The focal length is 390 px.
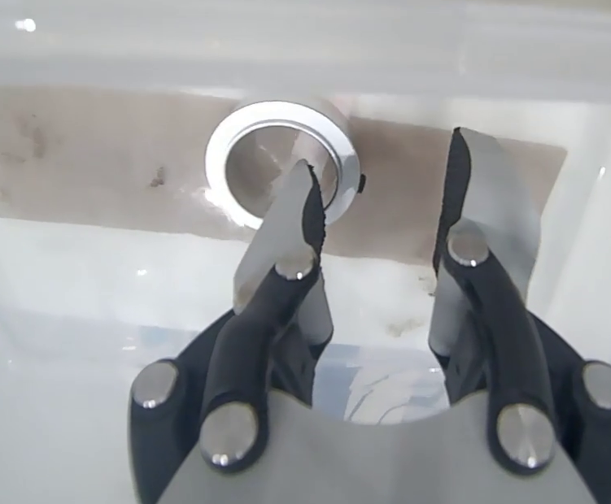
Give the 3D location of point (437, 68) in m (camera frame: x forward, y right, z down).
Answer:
(0.113, 0.042, -0.059)

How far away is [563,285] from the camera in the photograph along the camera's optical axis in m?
0.167

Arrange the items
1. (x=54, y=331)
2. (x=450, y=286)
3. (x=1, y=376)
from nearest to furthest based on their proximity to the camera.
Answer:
(x=450, y=286) → (x=54, y=331) → (x=1, y=376)

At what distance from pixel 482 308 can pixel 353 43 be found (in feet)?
0.286

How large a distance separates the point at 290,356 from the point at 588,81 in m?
0.127

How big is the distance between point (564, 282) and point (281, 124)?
0.144 metres

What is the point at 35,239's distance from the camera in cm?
17.7

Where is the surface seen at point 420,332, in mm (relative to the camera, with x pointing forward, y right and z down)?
(192, 55, 39)

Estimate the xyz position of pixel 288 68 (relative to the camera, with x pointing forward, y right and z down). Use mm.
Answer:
(119, -6, -58)

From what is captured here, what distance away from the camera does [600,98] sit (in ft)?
0.366

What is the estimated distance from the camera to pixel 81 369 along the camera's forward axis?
229 mm

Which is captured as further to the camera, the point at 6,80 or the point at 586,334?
the point at 586,334

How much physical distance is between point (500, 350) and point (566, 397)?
14 mm

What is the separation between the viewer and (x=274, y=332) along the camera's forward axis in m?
0.081

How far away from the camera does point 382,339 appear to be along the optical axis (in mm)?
197

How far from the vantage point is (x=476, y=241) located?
83 mm

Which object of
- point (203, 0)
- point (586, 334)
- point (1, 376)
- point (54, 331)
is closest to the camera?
point (203, 0)

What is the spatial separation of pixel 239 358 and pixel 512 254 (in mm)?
62

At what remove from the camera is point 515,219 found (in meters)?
0.087

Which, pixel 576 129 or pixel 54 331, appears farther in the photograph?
pixel 54 331

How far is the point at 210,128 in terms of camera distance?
0.136m

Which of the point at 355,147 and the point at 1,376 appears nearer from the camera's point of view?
the point at 355,147

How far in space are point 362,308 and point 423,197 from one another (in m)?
0.064
